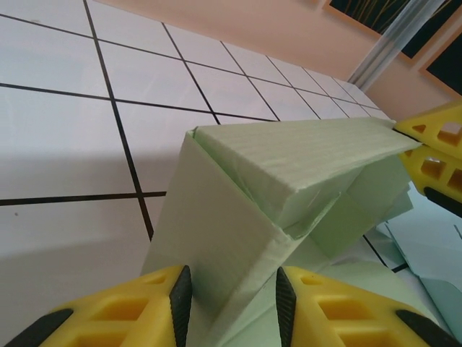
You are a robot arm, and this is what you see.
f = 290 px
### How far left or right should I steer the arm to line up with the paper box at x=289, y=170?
Right by 1.3 centimetres

